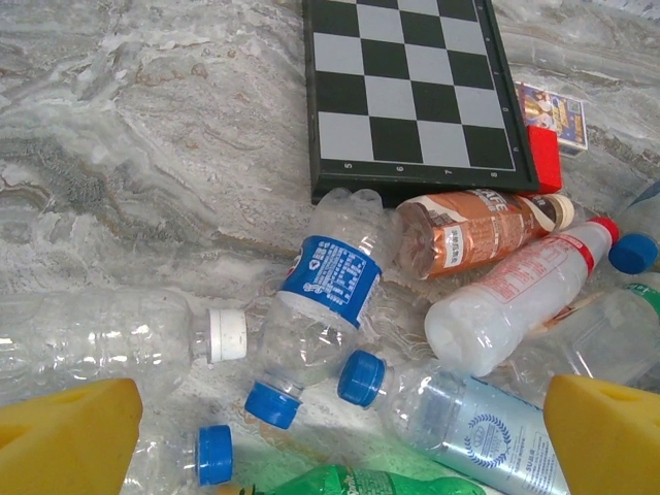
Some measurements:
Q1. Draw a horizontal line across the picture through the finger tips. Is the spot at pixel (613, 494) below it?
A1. Yes.

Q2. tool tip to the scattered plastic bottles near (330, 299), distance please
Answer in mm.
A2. 146 mm.

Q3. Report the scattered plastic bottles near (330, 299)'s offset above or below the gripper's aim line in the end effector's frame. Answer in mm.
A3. Down: 59 mm.

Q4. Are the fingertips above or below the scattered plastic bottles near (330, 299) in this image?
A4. Below.

